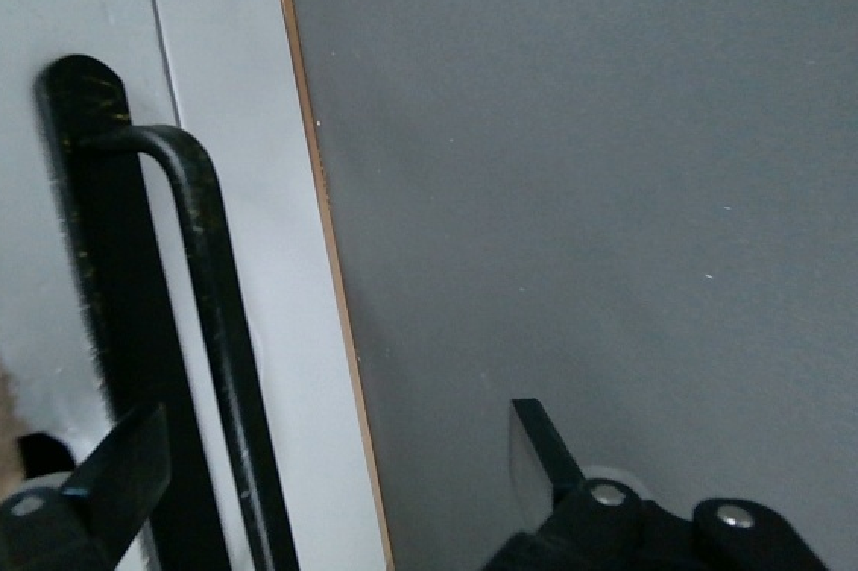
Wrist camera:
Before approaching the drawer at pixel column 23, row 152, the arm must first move 7.3 centimeters left and 8.0 centimeters up.
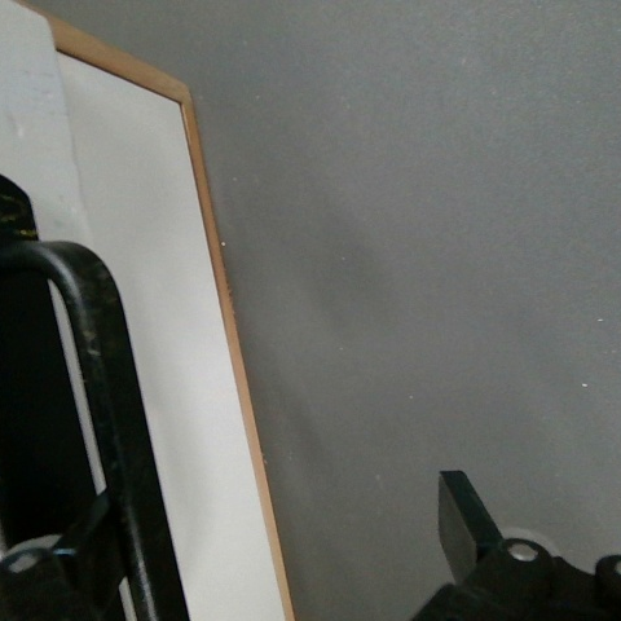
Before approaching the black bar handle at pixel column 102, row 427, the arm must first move 4.1 centimeters left and 4.1 centimeters up.
